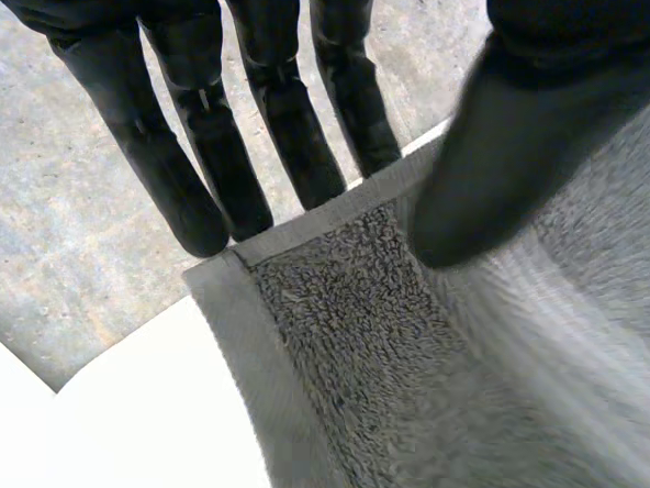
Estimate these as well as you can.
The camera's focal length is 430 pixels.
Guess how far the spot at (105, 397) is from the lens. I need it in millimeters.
411 millimeters
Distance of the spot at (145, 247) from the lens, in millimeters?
538 millimeters
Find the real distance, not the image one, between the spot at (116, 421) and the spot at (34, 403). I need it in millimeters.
221 millimeters
